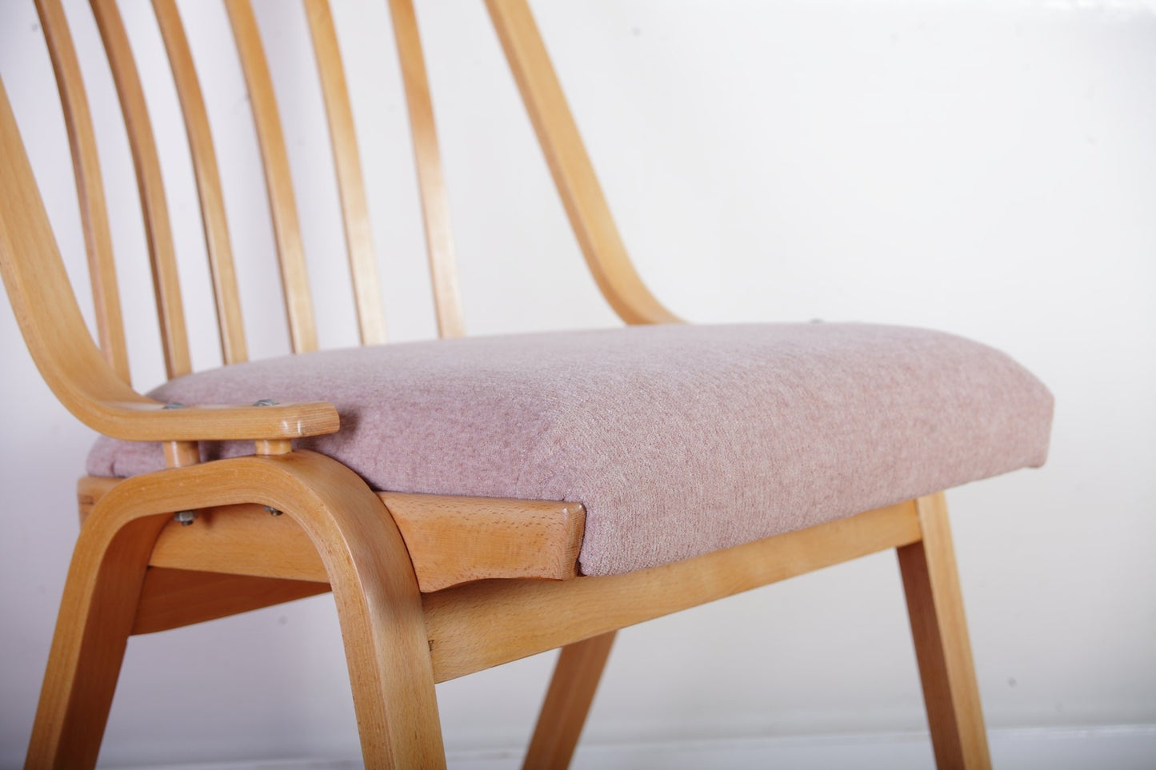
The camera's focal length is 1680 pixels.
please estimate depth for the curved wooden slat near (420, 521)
Roughly 998 millimetres.
